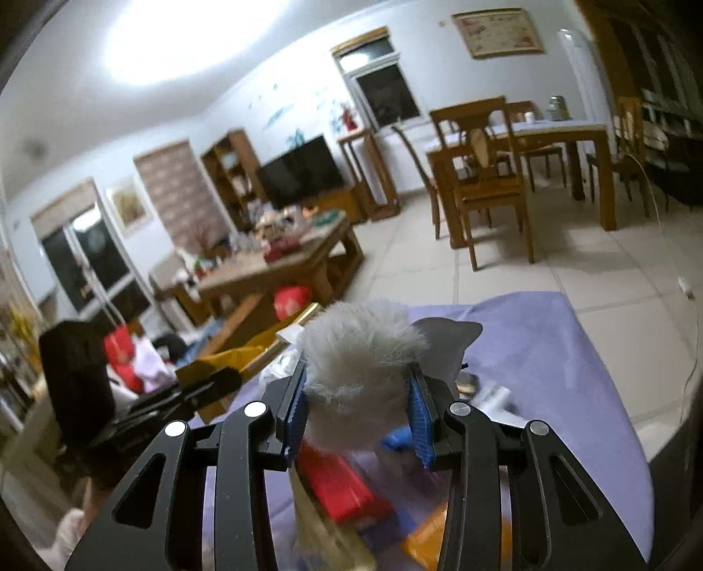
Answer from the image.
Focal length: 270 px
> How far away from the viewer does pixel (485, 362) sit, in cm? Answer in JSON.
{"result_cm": 25.0}
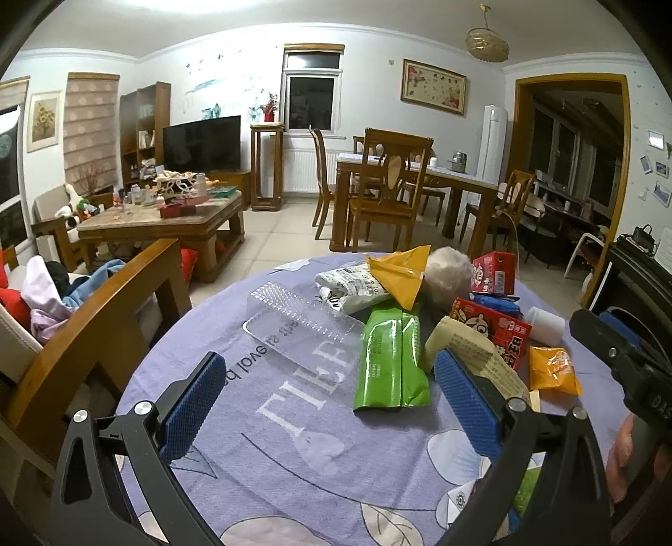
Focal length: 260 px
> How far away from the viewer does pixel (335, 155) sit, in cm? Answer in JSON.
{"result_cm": 341.4}
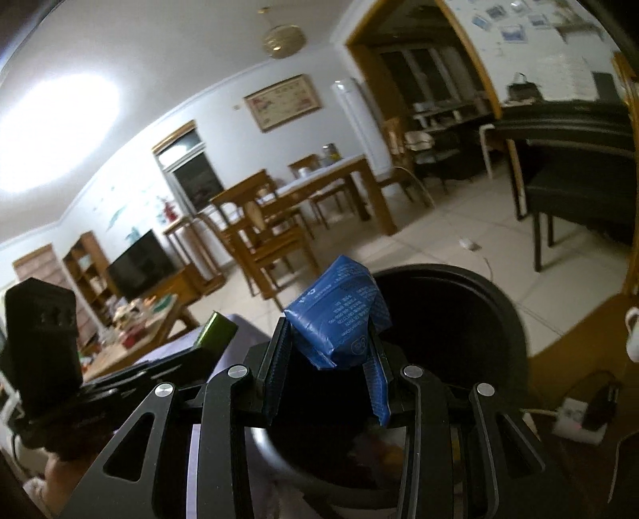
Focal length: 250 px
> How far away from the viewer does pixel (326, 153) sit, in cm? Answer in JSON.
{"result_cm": 256.3}
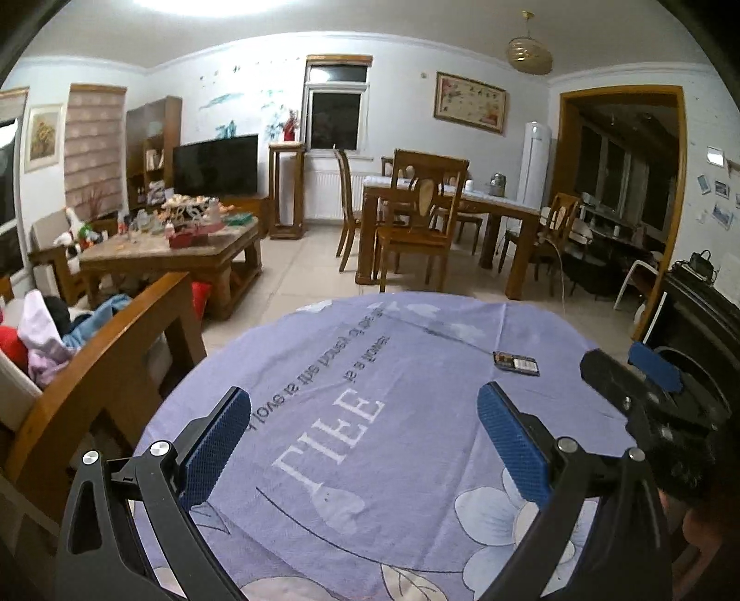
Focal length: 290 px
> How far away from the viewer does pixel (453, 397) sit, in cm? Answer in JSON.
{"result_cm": 27.5}
